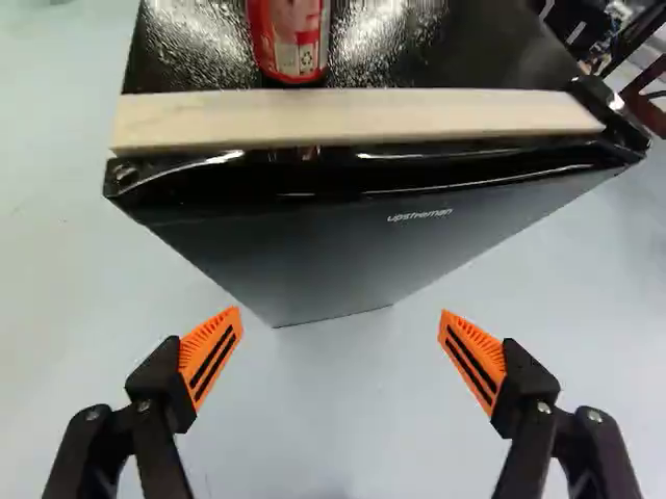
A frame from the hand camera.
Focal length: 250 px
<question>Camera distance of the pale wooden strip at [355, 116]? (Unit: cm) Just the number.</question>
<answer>20.0</answer>
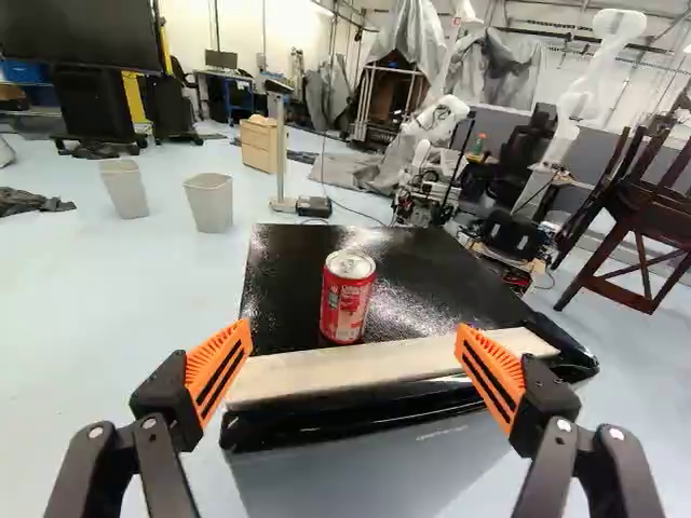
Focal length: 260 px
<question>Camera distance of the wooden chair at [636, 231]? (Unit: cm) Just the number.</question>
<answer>148.2</answer>
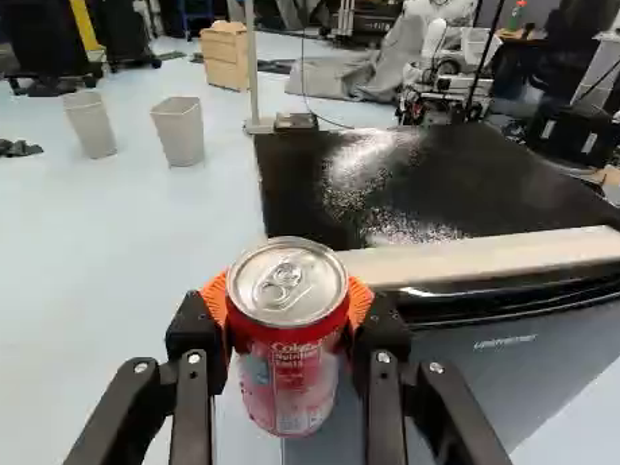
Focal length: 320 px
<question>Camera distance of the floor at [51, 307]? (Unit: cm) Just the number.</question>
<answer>121.5</answer>
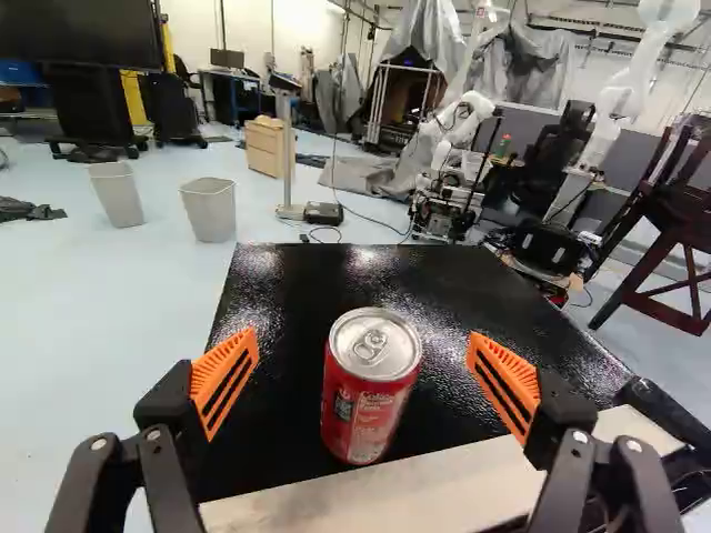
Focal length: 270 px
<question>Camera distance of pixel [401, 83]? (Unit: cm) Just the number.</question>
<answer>431.7</answer>
